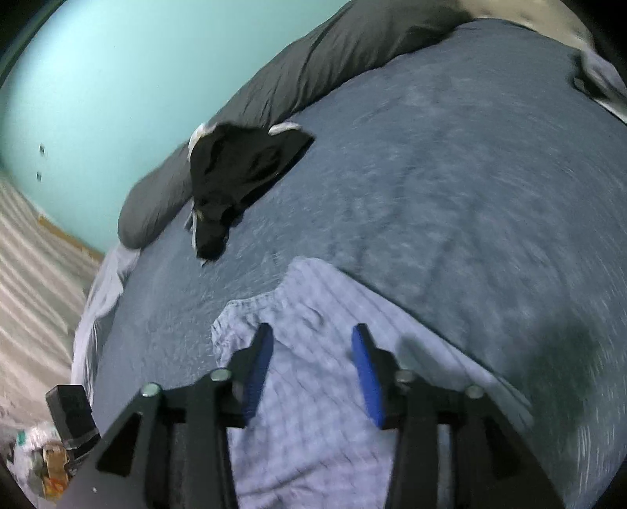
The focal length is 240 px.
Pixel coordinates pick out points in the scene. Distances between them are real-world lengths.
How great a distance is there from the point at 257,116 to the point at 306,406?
78.9 centimetres

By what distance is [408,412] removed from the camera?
59 millimetres

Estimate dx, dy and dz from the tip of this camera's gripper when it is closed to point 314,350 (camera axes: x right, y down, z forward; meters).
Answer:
(0.001, 0.029, 0.056)

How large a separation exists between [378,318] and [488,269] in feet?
0.311

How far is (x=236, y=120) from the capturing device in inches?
26.83

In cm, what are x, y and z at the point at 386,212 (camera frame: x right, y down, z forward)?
(7.6, -5.8, 23.5)

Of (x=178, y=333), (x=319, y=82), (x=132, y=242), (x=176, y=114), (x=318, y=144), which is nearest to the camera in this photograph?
(x=178, y=333)

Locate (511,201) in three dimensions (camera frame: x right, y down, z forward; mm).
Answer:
(173, -59, 151)

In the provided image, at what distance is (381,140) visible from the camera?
0.309m

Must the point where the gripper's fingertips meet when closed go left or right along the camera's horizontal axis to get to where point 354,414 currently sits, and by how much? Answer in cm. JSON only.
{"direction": "right", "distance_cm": 2.9}

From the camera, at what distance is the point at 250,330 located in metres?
0.222

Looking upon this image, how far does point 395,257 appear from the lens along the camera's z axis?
0.673 ft

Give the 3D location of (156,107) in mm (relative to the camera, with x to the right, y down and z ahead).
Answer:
(-728, -758, 756)

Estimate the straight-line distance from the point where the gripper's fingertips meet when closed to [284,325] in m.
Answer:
0.088

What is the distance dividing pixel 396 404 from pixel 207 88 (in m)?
1.164

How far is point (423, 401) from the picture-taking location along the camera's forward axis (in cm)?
6.3

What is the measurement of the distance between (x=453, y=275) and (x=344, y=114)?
0.442m

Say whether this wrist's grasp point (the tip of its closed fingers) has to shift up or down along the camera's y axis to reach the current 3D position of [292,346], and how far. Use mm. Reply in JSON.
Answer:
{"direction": "down", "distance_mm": 30}

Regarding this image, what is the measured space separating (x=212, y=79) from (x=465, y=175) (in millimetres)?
1050

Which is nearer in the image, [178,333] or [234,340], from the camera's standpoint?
[234,340]

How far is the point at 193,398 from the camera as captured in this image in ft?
0.207

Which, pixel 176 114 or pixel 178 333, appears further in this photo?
pixel 176 114

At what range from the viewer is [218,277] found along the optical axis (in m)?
0.381

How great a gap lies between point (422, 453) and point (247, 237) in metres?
0.388

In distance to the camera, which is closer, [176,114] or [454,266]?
[454,266]

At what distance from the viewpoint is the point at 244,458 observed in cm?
17.0

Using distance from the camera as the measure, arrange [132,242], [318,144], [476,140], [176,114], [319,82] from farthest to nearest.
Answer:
[132,242] > [176,114] > [319,82] > [318,144] > [476,140]
